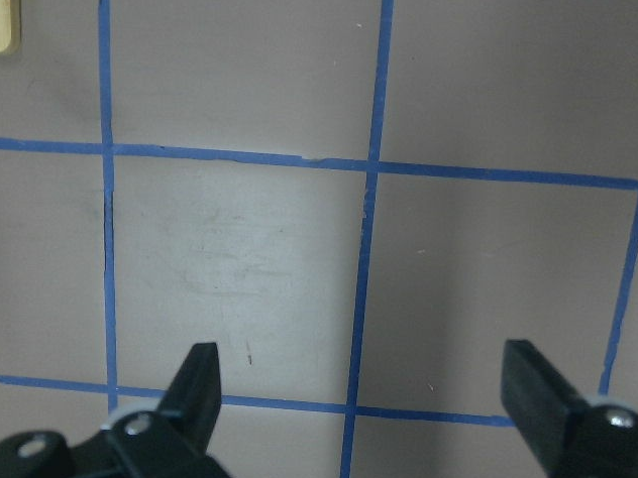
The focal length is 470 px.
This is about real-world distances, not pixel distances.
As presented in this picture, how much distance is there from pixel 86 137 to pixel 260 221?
17.3 centimetres

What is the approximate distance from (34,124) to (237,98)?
7.30 inches

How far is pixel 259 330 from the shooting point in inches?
17.51

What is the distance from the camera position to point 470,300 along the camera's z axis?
0.432 metres

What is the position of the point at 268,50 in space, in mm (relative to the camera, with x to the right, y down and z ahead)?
(-44, -162, 404)

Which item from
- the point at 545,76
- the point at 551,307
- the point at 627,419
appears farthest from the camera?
the point at 551,307

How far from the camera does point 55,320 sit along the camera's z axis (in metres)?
0.451

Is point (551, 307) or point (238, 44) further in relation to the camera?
point (551, 307)

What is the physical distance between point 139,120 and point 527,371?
39.1 centimetres

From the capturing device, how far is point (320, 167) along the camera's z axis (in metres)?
0.418

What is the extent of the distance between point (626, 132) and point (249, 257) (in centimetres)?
35.0

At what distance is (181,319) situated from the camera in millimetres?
446

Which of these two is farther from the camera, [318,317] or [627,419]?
[318,317]

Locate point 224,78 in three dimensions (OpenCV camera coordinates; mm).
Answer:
(-82, -140, 409)

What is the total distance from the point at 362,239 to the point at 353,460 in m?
0.222

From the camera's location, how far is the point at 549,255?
16.65 inches

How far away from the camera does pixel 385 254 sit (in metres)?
0.429

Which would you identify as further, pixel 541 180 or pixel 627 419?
pixel 541 180

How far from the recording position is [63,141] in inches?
16.63

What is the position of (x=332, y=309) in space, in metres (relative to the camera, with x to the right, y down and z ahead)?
(0.013, 0.066, 0.439)

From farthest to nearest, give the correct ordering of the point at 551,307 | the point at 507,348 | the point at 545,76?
the point at 551,307
the point at 545,76
the point at 507,348

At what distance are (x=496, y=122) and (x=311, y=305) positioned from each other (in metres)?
0.232

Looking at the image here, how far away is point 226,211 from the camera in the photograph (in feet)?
1.403
